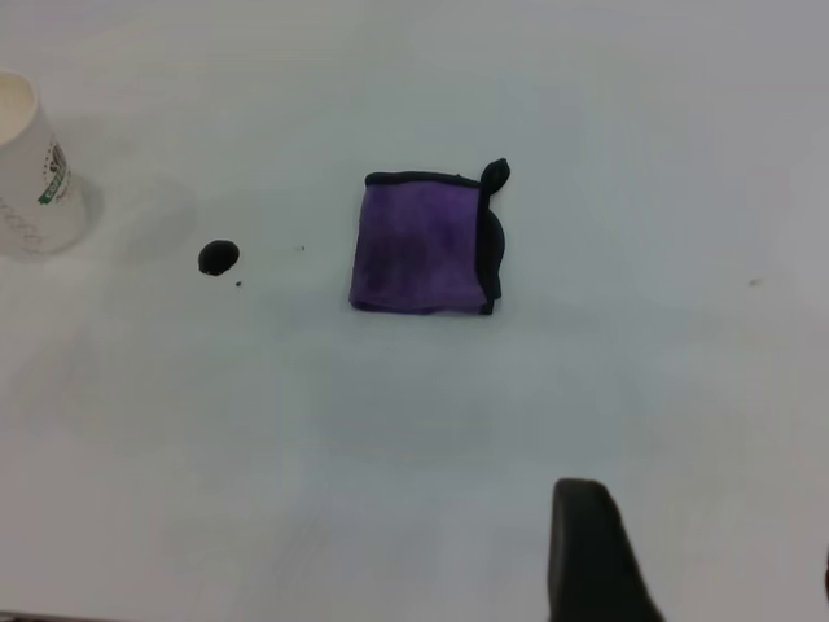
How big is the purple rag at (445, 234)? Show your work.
Physical span: about 11.1 cm
Opposite edges: (358, 229), (504, 239)
Apparent span = sqrt((504 - 358)^2 + (239 - 229)^2) = 146 px
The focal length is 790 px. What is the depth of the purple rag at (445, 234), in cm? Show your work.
Distance from the camera = focal length * physical span / apparent span = 790 * 11.1 / 146 = 60.1 cm
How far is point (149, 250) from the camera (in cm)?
61.9
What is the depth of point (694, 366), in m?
0.529
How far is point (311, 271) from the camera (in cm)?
59.5
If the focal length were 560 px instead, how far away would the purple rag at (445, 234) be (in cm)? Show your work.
Distance from the camera = focal length * physical span / apparent span = 560 * 11.1 / 146 = 42.6 cm
